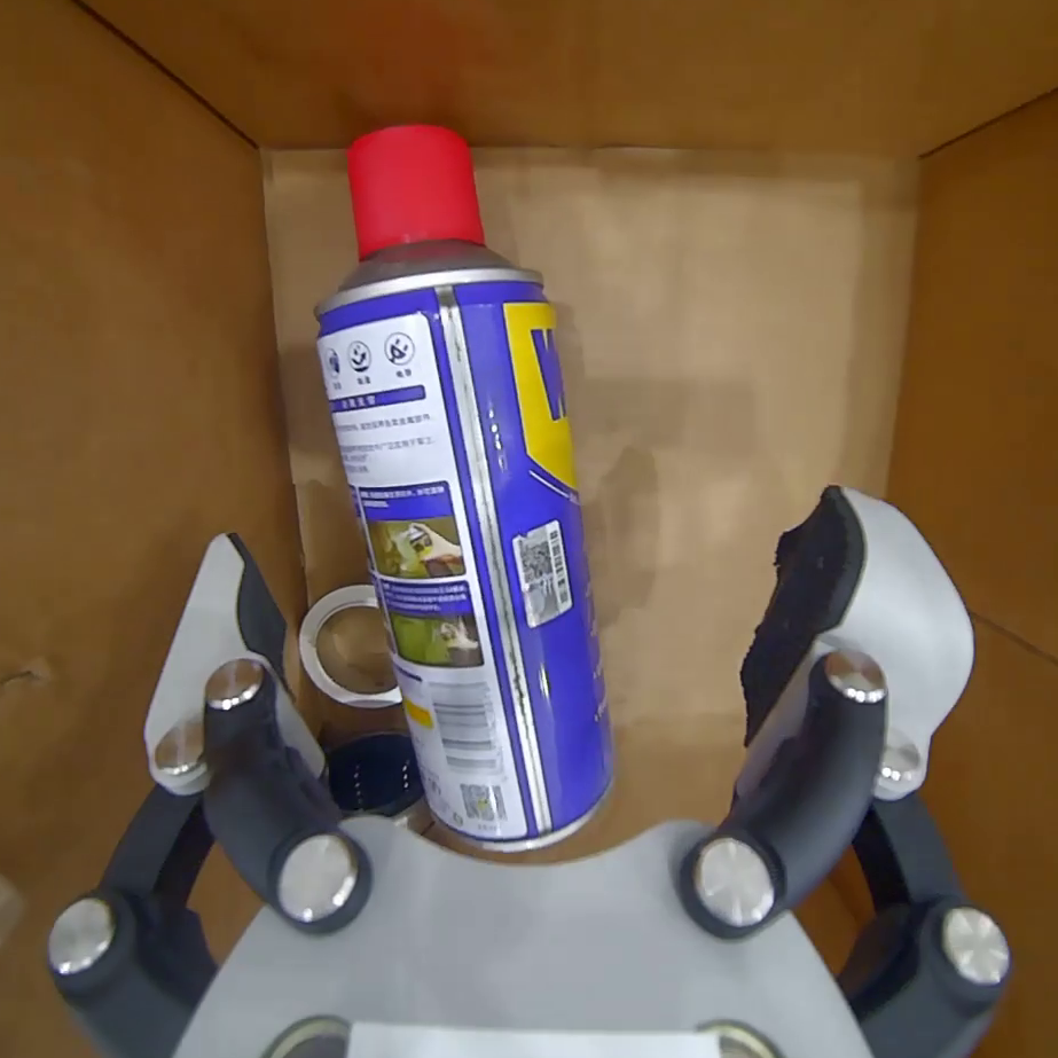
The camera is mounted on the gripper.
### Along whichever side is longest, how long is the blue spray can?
19.4 cm

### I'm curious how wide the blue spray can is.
5.8 cm

